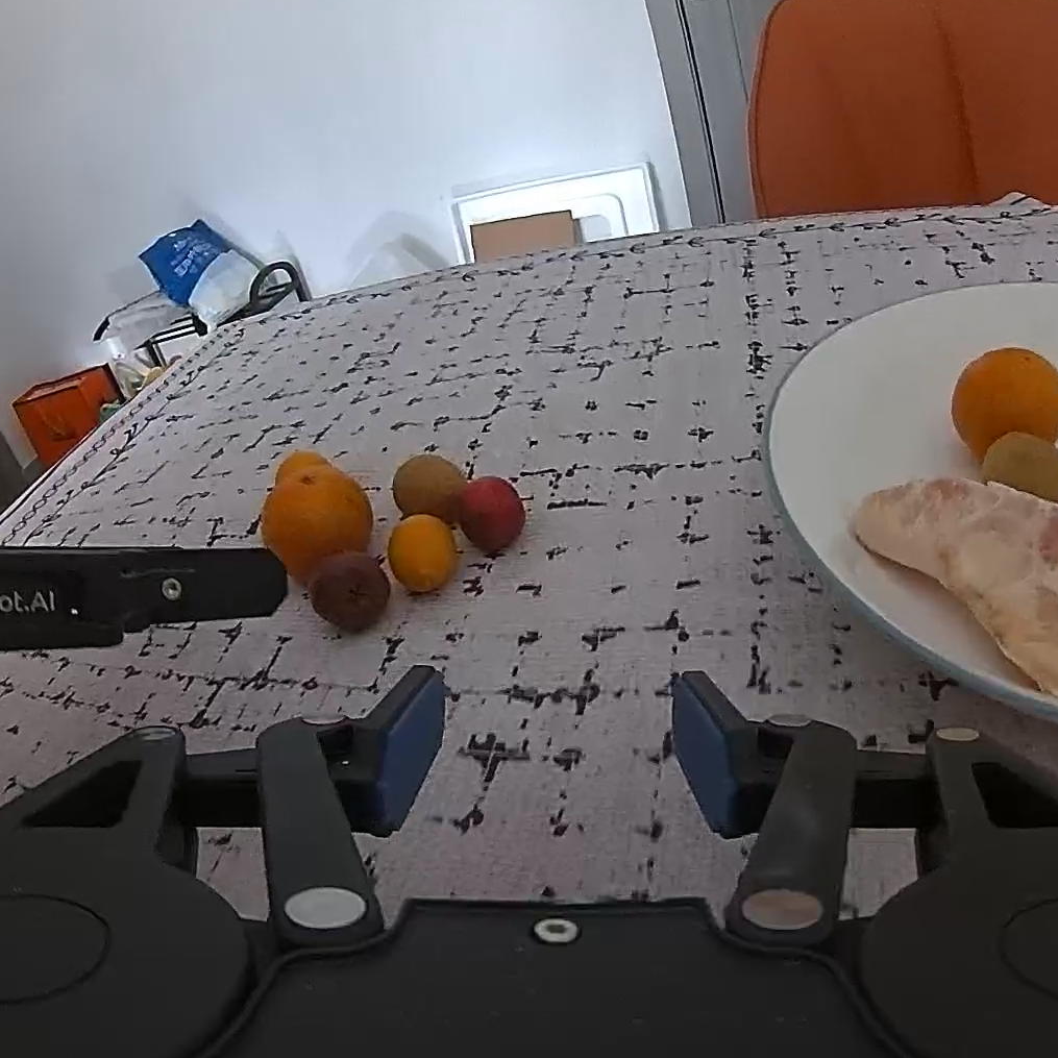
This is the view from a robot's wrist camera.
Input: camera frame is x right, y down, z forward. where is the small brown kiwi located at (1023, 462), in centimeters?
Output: 13.1, -1.0, 19.1
